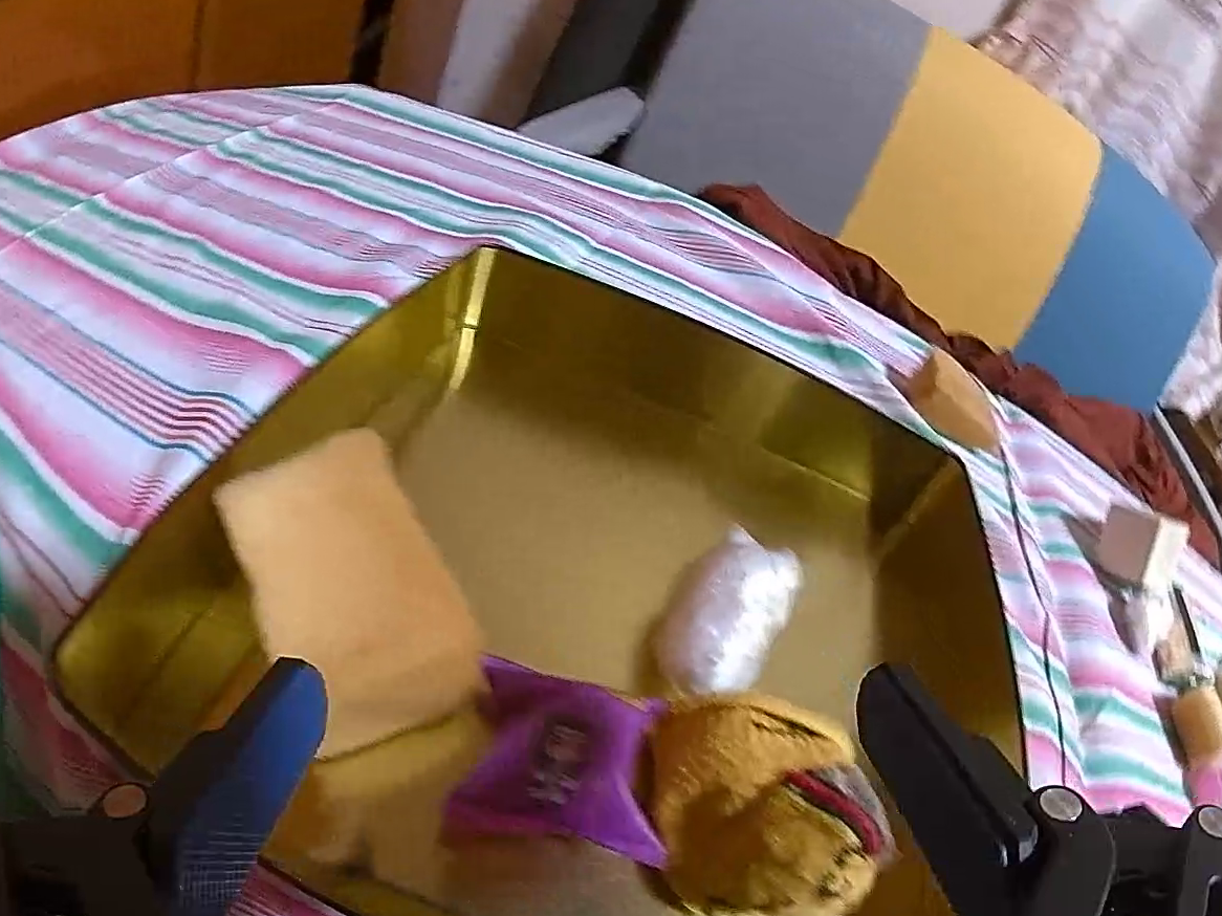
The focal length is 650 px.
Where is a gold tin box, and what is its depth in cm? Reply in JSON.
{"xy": [700, 392], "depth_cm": 32.0}
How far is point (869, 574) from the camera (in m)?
0.29
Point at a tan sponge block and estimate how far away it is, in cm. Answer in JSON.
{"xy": [354, 570], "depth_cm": 15.8}
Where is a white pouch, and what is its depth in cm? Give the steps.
Pixel: (732, 607)
Opposite edges: (672, 591), (773, 644)
Span in the image = sqrt((773 - 672)^2 + (644 - 591)^2) = 114 px
Real span ≈ 3.8 cm
Depth = focal length * real span / span in the image = 650 * 3.8 / 114 = 21.7 cm
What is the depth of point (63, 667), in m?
0.11
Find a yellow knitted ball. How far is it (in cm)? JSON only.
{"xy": [763, 801], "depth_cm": 14.3}
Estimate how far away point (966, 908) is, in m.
0.06
